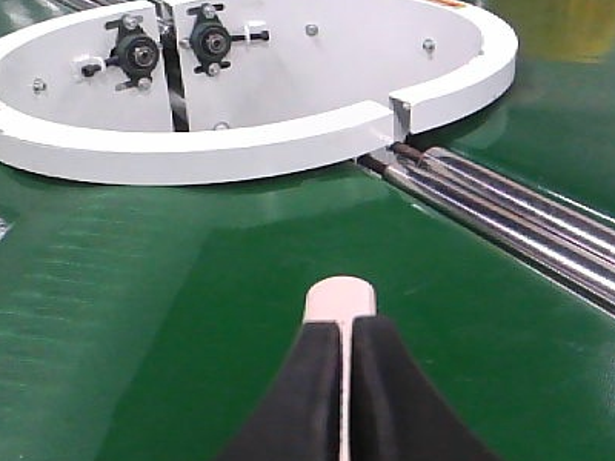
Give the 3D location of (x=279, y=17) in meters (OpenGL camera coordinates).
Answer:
(-0.041, 0.315, -1.115)

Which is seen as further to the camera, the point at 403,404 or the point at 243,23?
the point at 243,23

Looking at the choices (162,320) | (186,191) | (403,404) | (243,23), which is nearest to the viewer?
(403,404)

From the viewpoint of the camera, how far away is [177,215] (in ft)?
2.01

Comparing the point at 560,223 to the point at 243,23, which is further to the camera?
the point at 243,23

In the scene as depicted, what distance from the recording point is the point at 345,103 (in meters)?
1.13

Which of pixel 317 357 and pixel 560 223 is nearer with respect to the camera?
pixel 317 357

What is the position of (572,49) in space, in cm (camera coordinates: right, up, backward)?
(33.4, 22.7, -93.7)

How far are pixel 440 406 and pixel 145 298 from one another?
17.59 inches

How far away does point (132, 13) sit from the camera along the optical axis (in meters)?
1.04

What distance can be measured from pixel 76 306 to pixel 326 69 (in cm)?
69.9

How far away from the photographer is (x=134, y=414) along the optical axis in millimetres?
427

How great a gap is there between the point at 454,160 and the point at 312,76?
1.653 feet

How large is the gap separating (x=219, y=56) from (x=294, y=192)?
21.22 inches

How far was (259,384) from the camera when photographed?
1.444ft

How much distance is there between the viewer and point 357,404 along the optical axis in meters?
0.11

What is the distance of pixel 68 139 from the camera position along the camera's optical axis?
66.2 cm

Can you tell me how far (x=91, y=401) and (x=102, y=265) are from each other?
142 mm

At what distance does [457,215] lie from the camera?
59.3 centimetres

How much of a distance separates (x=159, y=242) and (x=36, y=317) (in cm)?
10.7

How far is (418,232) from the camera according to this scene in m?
0.57

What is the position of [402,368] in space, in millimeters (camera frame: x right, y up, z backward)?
(13, -19, -107)

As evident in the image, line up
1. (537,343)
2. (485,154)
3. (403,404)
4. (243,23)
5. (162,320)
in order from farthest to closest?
(243,23)
(485,154)
(162,320)
(537,343)
(403,404)
